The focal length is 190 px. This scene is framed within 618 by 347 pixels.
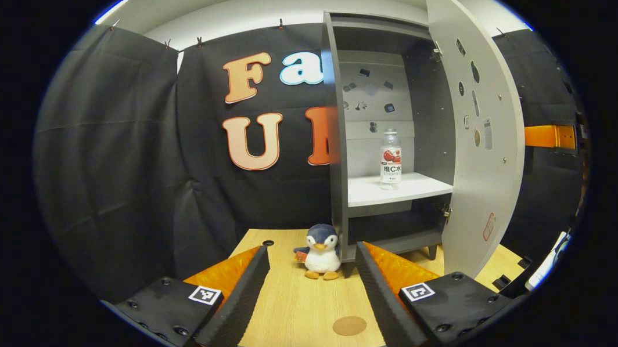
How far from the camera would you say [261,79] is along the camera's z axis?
84.4 centimetres

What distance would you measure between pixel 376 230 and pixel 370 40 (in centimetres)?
81.4

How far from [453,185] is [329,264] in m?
0.497

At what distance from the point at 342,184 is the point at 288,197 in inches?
22.17

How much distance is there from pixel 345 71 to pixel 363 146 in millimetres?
366

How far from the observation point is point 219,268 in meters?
0.103

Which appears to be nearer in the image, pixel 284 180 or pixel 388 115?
pixel 388 115

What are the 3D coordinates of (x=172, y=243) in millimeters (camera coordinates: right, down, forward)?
(-703, 420, 709)

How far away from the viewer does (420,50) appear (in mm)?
465

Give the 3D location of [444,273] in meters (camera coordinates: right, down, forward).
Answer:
(0.465, 0.404, 0.428)

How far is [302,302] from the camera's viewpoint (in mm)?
458

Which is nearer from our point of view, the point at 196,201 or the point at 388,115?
the point at 388,115

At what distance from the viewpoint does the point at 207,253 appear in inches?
35.57

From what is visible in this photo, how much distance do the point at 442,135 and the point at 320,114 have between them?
56.4 centimetres

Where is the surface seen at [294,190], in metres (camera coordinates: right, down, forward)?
(-0.076, 0.100, 0.956)

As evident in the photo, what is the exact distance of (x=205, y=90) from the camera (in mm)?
842

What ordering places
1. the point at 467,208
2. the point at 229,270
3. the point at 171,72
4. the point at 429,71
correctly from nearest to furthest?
the point at 229,270, the point at 467,208, the point at 429,71, the point at 171,72

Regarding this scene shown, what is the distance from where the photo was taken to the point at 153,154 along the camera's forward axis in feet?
2.143

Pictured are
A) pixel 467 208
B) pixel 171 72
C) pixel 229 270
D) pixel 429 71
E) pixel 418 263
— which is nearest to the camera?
pixel 229 270

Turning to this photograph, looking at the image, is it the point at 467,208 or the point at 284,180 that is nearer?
the point at 467,208

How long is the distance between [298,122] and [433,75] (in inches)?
25.74

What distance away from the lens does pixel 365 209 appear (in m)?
0.763

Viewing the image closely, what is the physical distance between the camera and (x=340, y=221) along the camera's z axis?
51.7 centimetres
